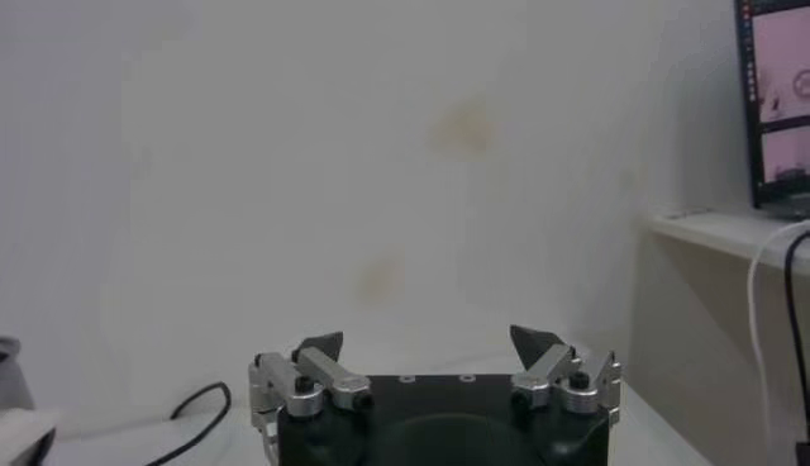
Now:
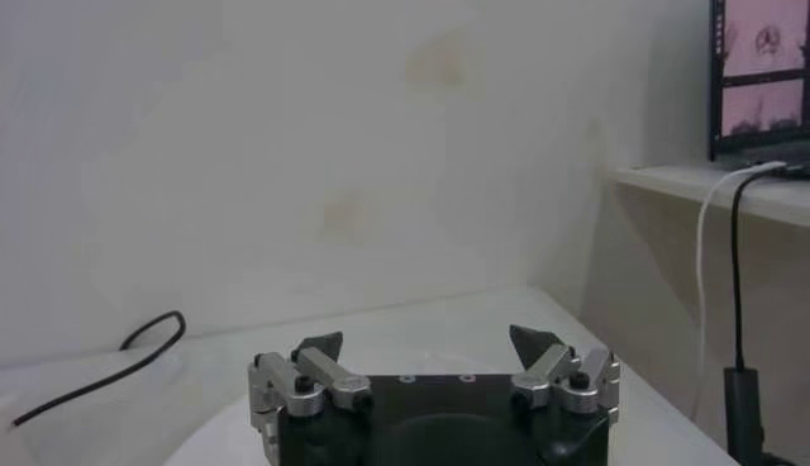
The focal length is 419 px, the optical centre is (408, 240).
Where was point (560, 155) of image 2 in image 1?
[592, 208]
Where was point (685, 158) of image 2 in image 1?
[726, 205]
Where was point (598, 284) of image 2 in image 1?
[643, 336]
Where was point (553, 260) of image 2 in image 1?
[594, 314]
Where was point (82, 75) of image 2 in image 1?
[136, 167]
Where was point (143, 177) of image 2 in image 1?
[189, 256]
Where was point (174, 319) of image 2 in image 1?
[219, 391]
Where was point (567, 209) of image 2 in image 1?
[605, 262]
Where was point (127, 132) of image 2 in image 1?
[174, 215]
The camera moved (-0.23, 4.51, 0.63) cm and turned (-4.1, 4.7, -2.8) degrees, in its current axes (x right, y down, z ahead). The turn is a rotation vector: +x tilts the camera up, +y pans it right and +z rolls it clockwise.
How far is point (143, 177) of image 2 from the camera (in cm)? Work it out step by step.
In image 1: (189, 256)
Lens distortion: small
With the camera's turn undone = (189, 256) rotated by (4.1, -4.7, 2.8) degrees = (143, 214)
Shift in y = 214 - 177 = 37 px
Pixels from centre = 214 - 240 = -26 px
Depth = (focal length * move down - pixels from centre * move ahead) / shift = (419 * 4.51 - (-26) * 0.63) / 37 = (1889.69 - (-16.38)) / 37 = 1906.07 / 37 = 51.5 cm
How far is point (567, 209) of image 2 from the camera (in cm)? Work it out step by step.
In image 1: (605, 262)
Lens distortion: small
With the camera's turn undone = (605, 262) rotated by (4.1, -4.7, 2.8) degrees = (564, 240)
Shift in y = 240 - 209 = 31 px
Pixels from centre = 240 - 240 = 0 px
Depth = (focal length * move down - pixels from centre * move ahead) / shift = (419 * 4.51 - 0 * 0.63) / 31 = (1889.69 - 0) / 31 = 1889.69 / 31 = 61.0 cm
